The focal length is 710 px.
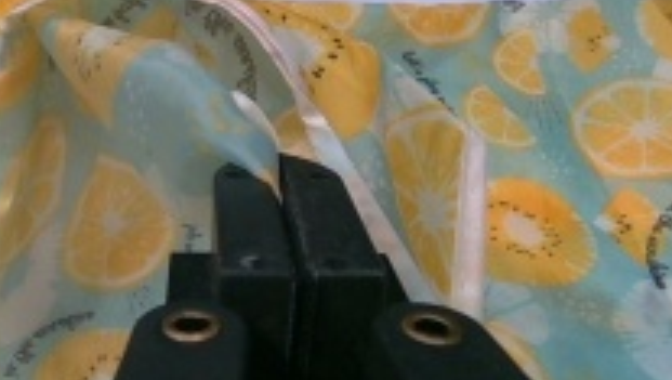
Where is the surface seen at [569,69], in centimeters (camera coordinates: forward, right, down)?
(30.6, 9.2, -4.9)

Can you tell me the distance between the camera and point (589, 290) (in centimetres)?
23.8

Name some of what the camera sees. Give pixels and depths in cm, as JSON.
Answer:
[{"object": "light green cloth bag", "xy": [647, 144], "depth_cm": 28.3}]

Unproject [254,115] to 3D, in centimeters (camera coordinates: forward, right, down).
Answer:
(13.3, -1.6, -1.4)

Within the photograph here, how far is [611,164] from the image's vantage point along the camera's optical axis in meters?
0.28

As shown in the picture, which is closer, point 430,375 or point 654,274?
point 430,375

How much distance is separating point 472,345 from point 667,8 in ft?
0.96

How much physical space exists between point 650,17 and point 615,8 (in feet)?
0.05

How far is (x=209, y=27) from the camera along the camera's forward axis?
0.15m

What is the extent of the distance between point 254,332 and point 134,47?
0.286ft

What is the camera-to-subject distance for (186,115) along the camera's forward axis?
0.13 meters

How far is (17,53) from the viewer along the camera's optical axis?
15.9 cm

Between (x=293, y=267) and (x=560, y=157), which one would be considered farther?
(x=560, y=157)

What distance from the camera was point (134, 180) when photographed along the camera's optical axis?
167 millimetres

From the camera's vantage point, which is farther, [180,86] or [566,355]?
[566,355]

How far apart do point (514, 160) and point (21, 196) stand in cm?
17.6

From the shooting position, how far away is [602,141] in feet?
0.94

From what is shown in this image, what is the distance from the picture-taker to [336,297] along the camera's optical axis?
7.9cm
